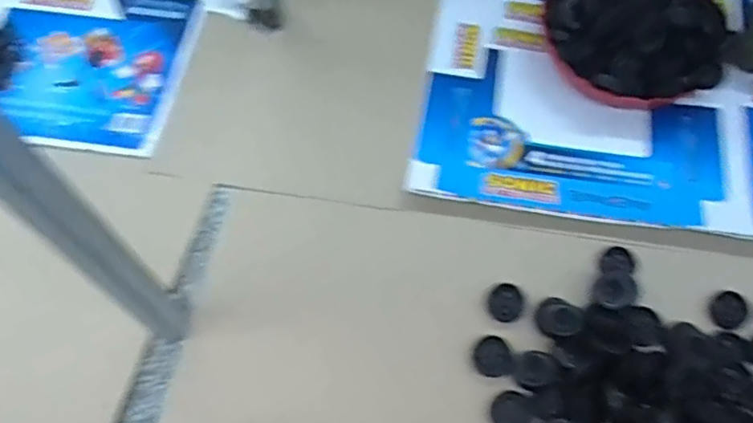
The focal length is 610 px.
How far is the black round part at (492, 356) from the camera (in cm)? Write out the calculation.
Endpoints: (470, 356), (514, 356)
Real size ≈ 4.5 cm
Size in the image = 514 - 470 = 44 px
Depth = focal length * real size / size in the image = 610 * 4.5 / 44 = 62.4 cm
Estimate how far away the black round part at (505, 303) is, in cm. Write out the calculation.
Endpoints: (505, 283), (505, 323)
Real size ≈ 4.4 cm
Size in the image = 323 - 283 = 40 px
Depth = focal length * real size / size in the image = 610 * 4.4 / 40 = 67.1 cm
